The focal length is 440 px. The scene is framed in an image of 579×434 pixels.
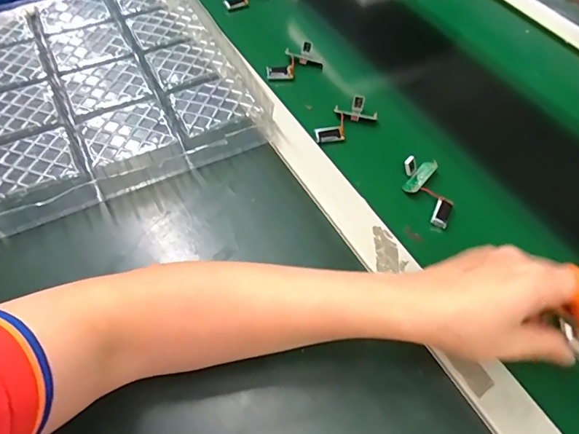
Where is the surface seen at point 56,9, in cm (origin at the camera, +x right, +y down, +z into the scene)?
(-26.6, -23.7, 51.2)

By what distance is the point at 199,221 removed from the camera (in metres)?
0.41

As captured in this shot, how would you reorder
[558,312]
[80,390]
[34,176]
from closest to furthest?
[80,390], [558,312], [34,176]

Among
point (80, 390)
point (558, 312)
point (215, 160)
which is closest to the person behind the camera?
point (80, 390)

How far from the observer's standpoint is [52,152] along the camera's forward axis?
1.285 feet

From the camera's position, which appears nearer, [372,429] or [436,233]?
[372,429]

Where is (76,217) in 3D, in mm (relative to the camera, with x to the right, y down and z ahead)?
(-192, 0, 404)

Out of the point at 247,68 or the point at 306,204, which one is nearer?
the point at 306,204

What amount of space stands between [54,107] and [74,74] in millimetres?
48

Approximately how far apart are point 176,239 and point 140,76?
0.18 m

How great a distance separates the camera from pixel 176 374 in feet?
1.02

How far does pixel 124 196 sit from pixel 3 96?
15.3 centimetres

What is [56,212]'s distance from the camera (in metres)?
0.40

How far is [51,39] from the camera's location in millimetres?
481

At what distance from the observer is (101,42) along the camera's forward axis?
0.48 metres

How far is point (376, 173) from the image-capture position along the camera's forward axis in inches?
17.66

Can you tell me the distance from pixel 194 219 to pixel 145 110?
118mm

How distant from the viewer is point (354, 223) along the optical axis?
40.5cm

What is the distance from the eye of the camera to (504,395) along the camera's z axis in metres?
0.33

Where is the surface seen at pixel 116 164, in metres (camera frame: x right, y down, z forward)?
(-0.152, -0.046, 0.394)

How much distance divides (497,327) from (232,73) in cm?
34.5

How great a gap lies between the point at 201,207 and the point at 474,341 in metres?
0.26

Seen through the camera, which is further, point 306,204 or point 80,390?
point 306,204
